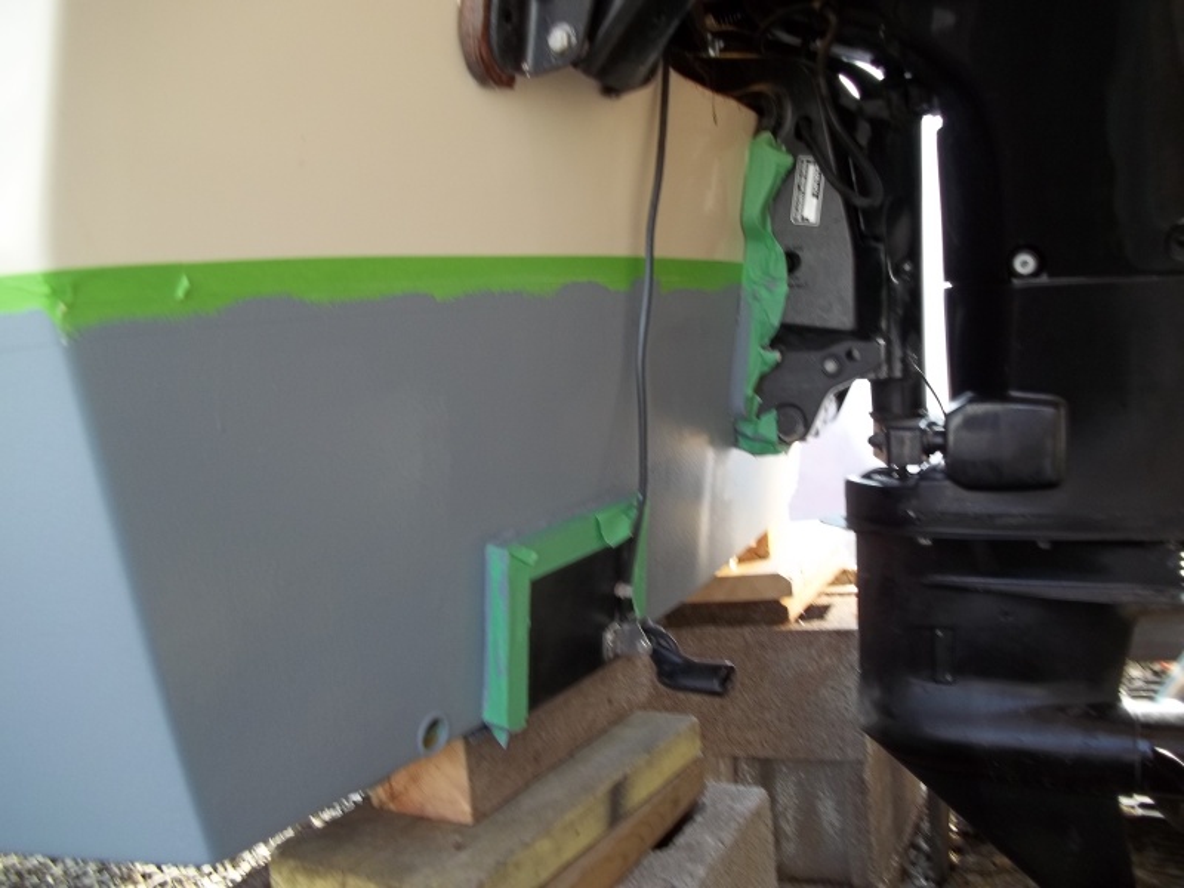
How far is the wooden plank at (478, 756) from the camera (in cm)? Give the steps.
Edges: (378, 808), (648, 661)
True span: about 35.6 cm
Span in pixels = sqrt((648 - 378)^2 + (808 - 661)^2) = 307 px
Focal length: about 1090 px
Distance = focal length * true span / span in pixels = 1090 * 35.6 / 307 = 126.4 cm
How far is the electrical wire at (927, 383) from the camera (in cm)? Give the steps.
Edges: (908, 353), (946, 416)
True span: about 9.2 cm
Span in pixels = sqrt((946 - 908)^2 + (416 - 353)^2) = 74 px
Distance = focal length * true span / span in pixels = 1090 * 9.2 / 74 = 135.5 cm
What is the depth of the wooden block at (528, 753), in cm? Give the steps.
Edges: (378, 807), (648, 658)
True span: about 35.7 cm
Span in pixels = sqrt((648 - 378)^2 + (807 - 658)^2) = 308 px
Distance = focal length * true span / span in pixels = 1090 * 35.7 / 308 = 126.3 cm
